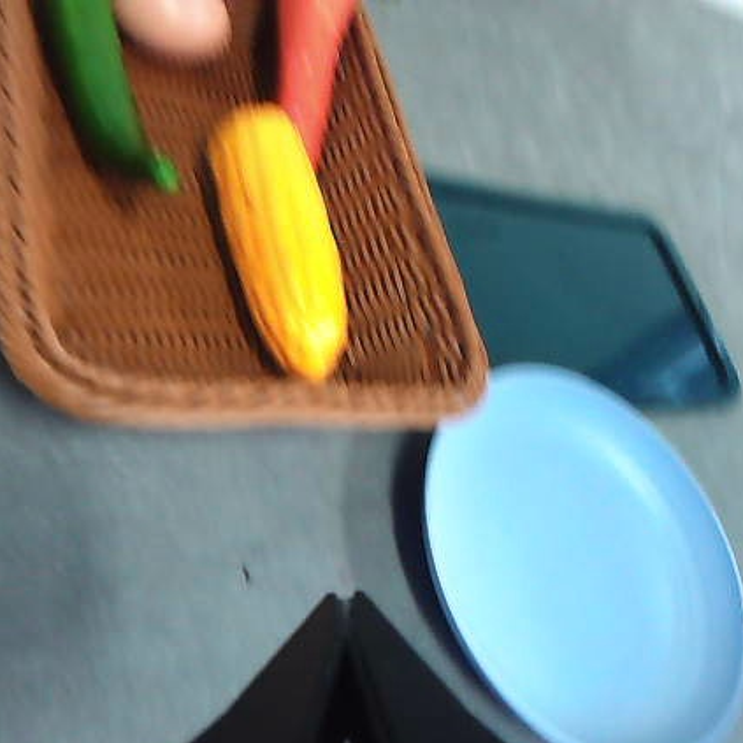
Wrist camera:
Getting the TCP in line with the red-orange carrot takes 0.8in left and 3.9in up.
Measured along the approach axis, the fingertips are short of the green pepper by 10.5in.
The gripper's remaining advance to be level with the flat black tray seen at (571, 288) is 15.8in.
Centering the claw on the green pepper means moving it 4.2in left and 3.4in up.
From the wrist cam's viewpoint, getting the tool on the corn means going up.
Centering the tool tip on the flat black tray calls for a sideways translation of 5.6in right.
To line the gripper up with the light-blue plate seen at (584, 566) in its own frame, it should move 4.7in right and 5.5in down.
